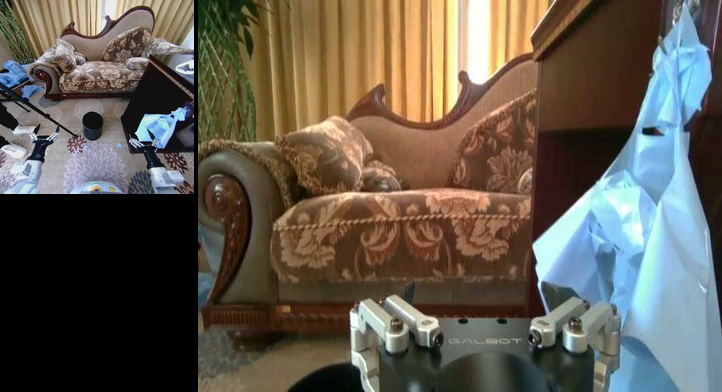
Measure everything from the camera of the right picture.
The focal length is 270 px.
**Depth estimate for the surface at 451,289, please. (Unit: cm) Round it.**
102

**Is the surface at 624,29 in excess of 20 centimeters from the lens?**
yes

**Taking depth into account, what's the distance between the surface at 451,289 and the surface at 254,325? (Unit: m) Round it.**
0.75

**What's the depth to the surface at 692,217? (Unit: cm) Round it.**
18

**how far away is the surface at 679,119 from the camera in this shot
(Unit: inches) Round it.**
8

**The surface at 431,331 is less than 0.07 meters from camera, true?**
no

